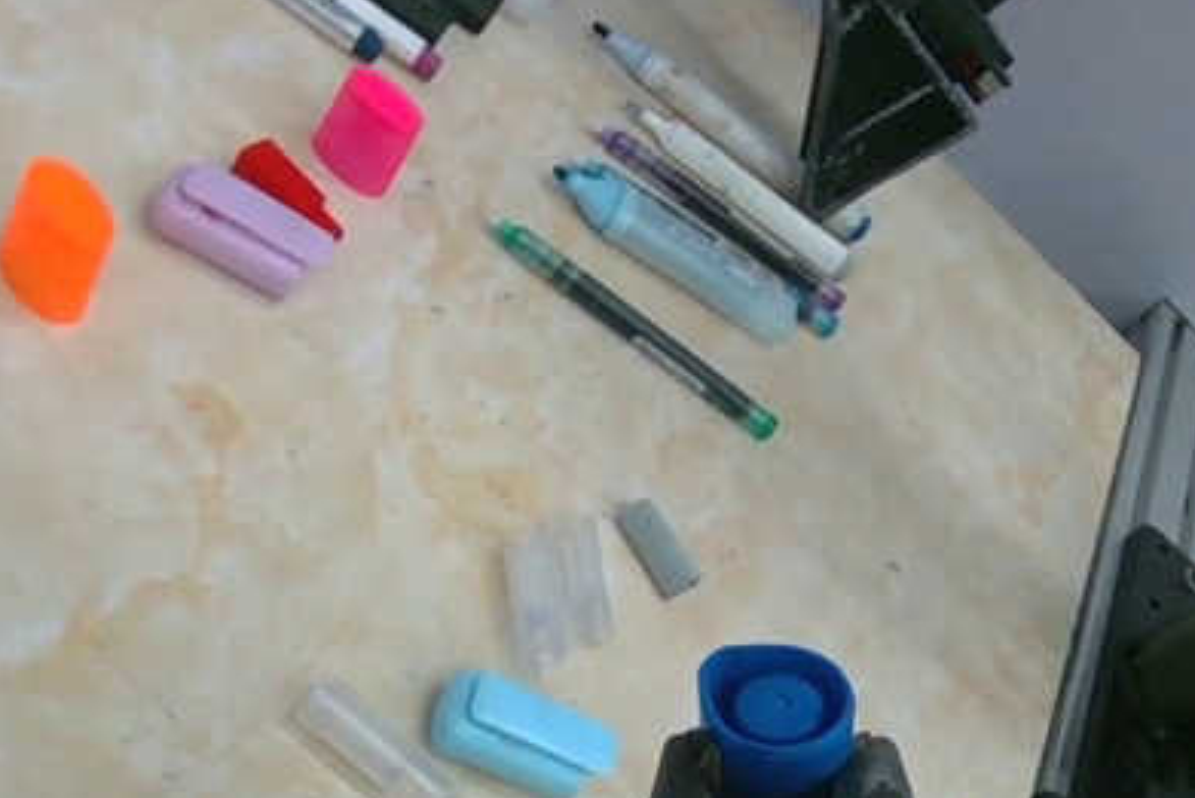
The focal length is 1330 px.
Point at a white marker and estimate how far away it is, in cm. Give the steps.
Pixel: (695, 154)
Edge pixels: (628, 104), (842, 267)
Span in the image = √((842 - 628)² + (267 - 104)²) = 269 px
Actual span ≈ 10.6 cm
Depth = focal length · actual span / span in the image = 1330 · 10.6 / 269 = 52.4 cm
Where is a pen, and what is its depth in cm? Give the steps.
Pixel: (533, 252)
Edge pixels: (495, 223), (773, 432)
Span in the image = √((773 - 495)² + (432 - 223)²) = 348 px
Actual span ≈ 11.7 cm
Depth = focal length · actual span / span in the image = 1330 · 11.7 / 348 = 44.7 cm
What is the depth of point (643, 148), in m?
0.503
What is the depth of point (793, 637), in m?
0.434
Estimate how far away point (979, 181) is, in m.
0.750
